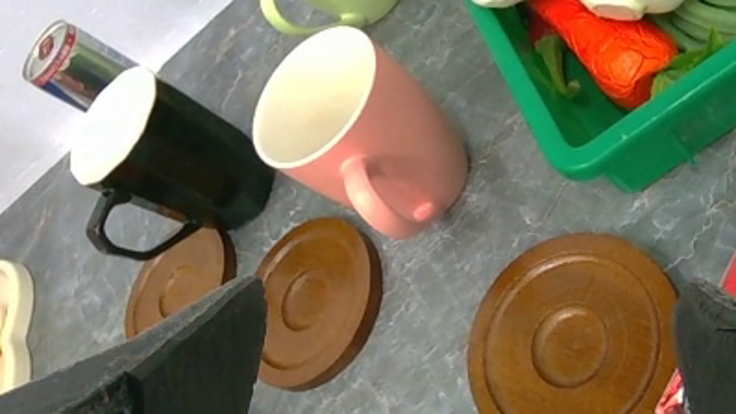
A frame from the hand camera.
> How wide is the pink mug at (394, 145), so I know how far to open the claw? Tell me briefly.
The pink mug at (394, 145): about 7.4 cm.
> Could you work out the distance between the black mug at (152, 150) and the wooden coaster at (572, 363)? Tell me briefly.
Straight line: 28.5 cm.
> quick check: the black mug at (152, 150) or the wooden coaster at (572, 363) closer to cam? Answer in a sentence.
It's the wooden coaster.
